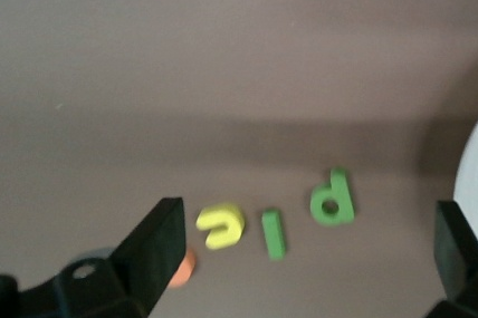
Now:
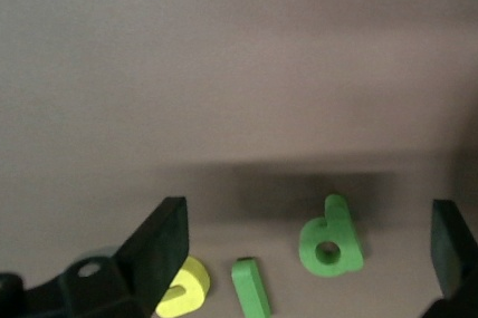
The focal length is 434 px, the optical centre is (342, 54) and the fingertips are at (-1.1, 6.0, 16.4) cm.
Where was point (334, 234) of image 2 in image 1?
[335, 194]
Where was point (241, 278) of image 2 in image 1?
[268, 223]
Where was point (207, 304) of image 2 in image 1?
[242, 240]
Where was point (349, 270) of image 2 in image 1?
[344, 222]
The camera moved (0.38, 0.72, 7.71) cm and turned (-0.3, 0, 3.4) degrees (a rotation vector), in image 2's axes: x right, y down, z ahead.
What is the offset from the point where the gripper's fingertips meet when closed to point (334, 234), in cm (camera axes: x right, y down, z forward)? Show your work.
Same point in image 1: (335, 194)
Lens distortion: small
Corrected for the turn = (335, 194) rotated by (0.3, 0, -3.4) degrees = (343, 192)
Disparity in y = 192 - 234 = -42 px
Pixels from centre = 192 - 54 = 138 px
Depth = (focal length · move down - pixels from centre · move ahead) / disparity = (434 · 0.72 - 138 · 7.71) / (-42) = (312.48 - 1063.98) / (-42) = -751.5 / (-42) = 17.9 cm
Right of the camera = (x - centre x) · depth / focal length = (334 - 342) · 17.9 / 434 = -0.3 cm
Down from the camera = (y - centre y) · depth / focal length = (234 - 54) · 17.9 / 434 = 7.4 cm
Offset = (right, down, depth) - fingertips = (-0.3, 7.4, 17.9) - (-1.1, 6.0, 16.4) = (0.8, 1.4, 1.5) cm
Would closing now pinch that exact spot? maybe
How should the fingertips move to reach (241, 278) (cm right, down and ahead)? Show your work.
Same point in image 1: (268, 223)
Lens distortion: small
Corrected for the turn = (268, 223) rotated by (0.3, 0, -3.4) degrees = (278, 224)
Disparity in y = 224 - 278 = -54 px
Pixels from centre = 224 - 54 = 170 px
Depth = (focal length · move down - pixels from centre · move ahead) / disparity = (434 · 0.72 - 170 · 7.71) / (-54) = (312.48 - 1310.7) / (-54) = -998.22 / (-54) = 18.5 cm
Right of the camera ≈ -4.3 cm
Down from the camera ≈ 9.7 cm
Offset = (right, down, depth) - fingertips = (-4.3, 9.7, 18.5) - (-1.1, 6.0, 16.4) = (-3.2, 3.7, 2.1) cm
Would closing now pinch that exact spot? no
